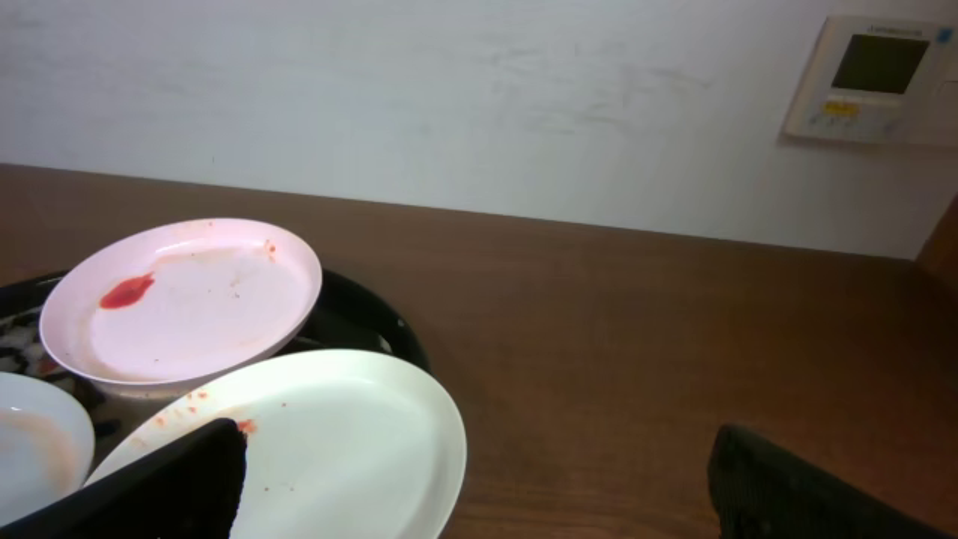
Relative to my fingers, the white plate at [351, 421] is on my left.
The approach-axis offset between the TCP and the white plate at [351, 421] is 15.5 cm.
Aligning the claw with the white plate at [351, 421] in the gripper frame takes 7.5 cm left and 13.4 cm down.
